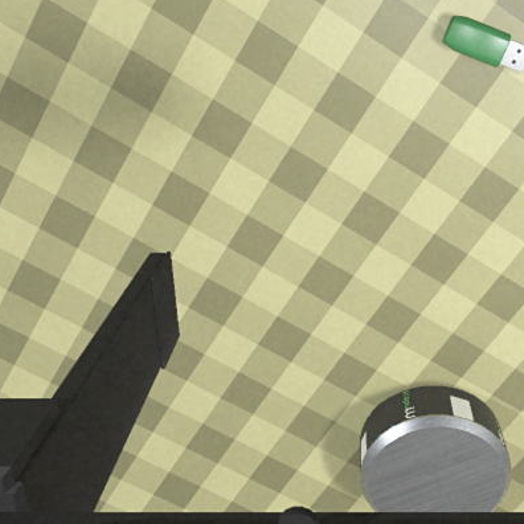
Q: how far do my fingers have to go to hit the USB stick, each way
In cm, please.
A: Approximately 5.0cm right, 3.9cm up and 16.7cm forward.
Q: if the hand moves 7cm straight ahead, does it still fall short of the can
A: yep
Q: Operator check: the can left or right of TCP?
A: The can? right.
